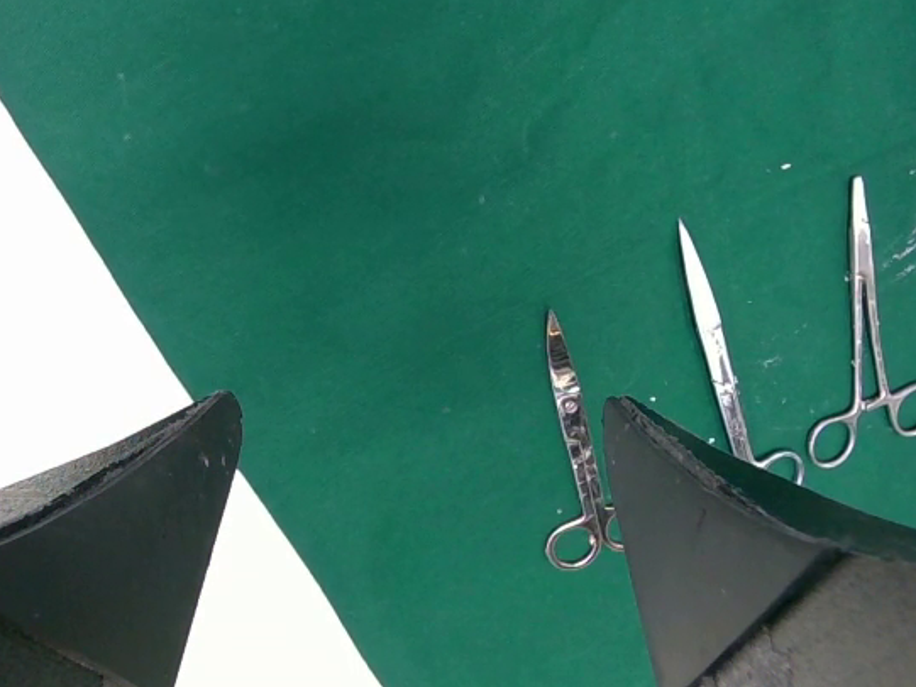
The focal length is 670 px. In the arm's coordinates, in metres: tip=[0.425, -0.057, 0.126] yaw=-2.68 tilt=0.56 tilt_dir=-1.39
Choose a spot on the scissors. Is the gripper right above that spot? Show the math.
Scissors: at (864, 286)
Where the gripper would land: (388, 282)
Offset right in the image ≈ 0.204 m
Offset up in the image ≈ -0.011 m
Image right, in the arm's axes = (cos(yaw), sin(yaw)) = (cos(-2.68), sin(-2.68)) = (-0.895, -0.445)
Image up, in the arm's axes = (-sin(yaw), cos(yaw)) = (0.445, -0.895)
Move = offset right × image right + offset up × image up = 0.204 × (-0.895, -0.445) + (-0.011) × (0.445, -0.895) = (-0.187, -0.081) m
Target = tip + move = (0.425, -0.057) + (-0.187, -0.081) = (0.238, -0.138) m
Distance to move = √((-0.187)² + (-0.081)²) = 0.204 m
Lined up (within 0.02 m)? 0.204 ≥ 0.02, so no
